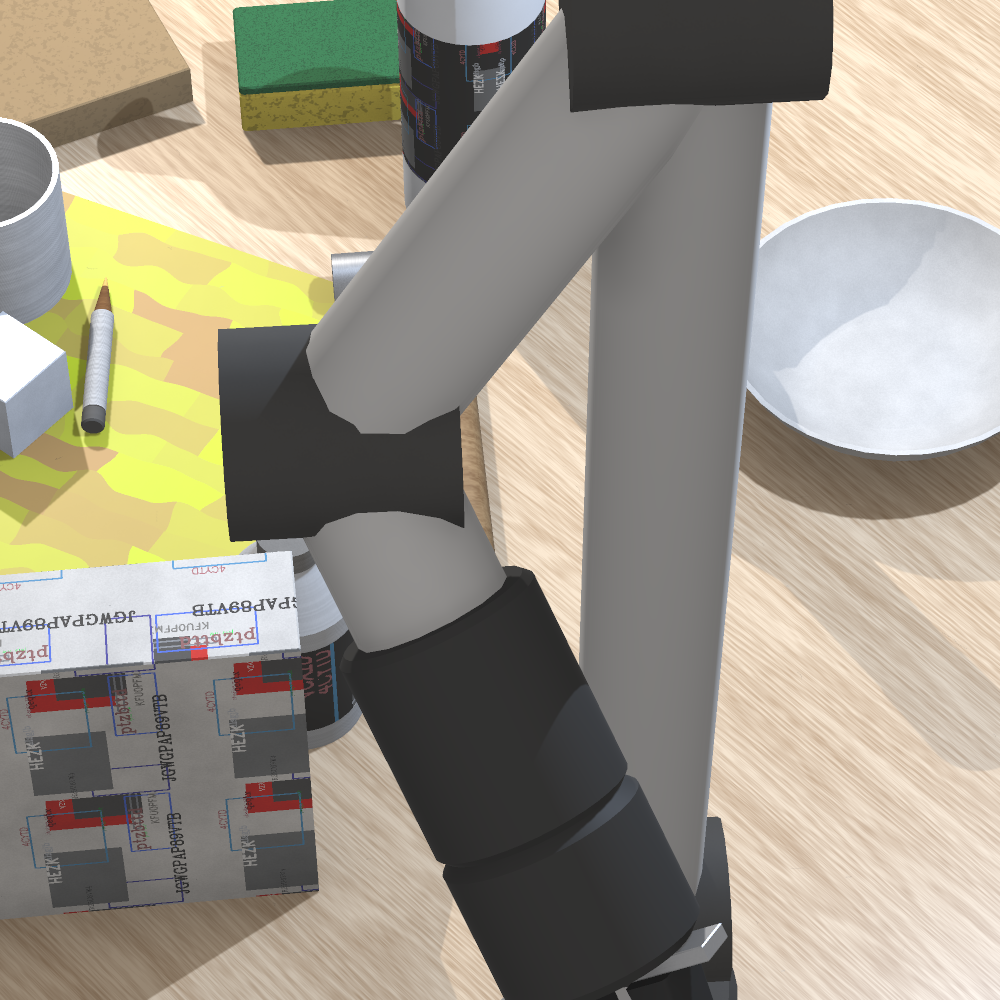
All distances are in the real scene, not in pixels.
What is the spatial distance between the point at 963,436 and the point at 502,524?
0.24 m

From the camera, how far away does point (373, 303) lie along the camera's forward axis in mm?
1357

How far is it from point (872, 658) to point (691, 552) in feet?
1.76

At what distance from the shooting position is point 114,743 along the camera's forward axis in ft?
6.12

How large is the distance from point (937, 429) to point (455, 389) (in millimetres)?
809

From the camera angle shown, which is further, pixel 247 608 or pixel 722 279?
pixel 247 608

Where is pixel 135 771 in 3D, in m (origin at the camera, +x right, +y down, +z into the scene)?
(-0.163, 0.121, 1.884)

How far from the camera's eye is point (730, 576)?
6.854ft

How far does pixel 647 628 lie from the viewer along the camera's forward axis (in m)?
1.58

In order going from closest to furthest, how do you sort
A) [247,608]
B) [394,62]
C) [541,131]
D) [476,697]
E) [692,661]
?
[541,131] < [476,697] < [692,661] < [247,608] < [394,62]

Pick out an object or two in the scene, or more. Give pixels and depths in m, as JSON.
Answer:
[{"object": "cube", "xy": [29, 385], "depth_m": 2.117}, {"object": "bowl", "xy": [880, 328], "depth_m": 2.186}]

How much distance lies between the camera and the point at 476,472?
2.10m

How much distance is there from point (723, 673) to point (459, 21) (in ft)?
1.15

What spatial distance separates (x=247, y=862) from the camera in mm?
1948

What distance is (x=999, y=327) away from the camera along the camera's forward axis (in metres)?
2.17

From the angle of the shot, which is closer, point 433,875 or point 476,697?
point 476,697

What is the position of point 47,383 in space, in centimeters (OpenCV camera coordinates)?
(-22.9, -5.9, 213.0)

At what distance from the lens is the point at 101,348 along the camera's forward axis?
217.2 centimetres
